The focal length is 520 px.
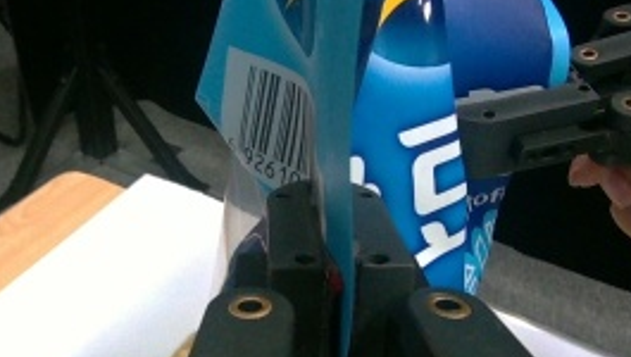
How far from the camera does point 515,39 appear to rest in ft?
0.530

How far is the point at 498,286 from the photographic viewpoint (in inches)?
47.74

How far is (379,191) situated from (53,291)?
341 mm

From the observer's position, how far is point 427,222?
0.490ft

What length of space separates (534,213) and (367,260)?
1.241 meters

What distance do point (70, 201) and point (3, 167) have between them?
45.07 inches

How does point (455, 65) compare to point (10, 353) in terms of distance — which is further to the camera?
point (10, 353)

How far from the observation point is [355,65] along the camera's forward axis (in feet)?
0.249

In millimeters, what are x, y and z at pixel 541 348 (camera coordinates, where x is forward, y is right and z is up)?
(422, 180, -137)

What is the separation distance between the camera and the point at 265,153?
0.476ft

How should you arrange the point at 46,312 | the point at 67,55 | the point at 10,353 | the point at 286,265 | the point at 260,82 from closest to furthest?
the point at 286,265, the point at 260,82, the point at 10,353, the point at 46,312, the point at 67,55

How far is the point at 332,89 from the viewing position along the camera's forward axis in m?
0.080

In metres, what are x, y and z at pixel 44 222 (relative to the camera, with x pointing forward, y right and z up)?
(0.473, -0.261, -0.042)

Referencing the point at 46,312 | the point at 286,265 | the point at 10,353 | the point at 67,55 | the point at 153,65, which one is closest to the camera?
the point at 286,265

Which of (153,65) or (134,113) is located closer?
(134,113)

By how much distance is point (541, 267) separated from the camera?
1.285 m

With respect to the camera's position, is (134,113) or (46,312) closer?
(46,312)

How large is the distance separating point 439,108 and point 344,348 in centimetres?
7.9

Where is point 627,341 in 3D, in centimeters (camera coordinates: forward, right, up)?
(113.9, 66.4, -35.1)

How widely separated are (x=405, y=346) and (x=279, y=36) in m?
0.079

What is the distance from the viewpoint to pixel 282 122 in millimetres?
130

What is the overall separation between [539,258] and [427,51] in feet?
4.190

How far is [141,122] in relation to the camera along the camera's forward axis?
4.660 feet
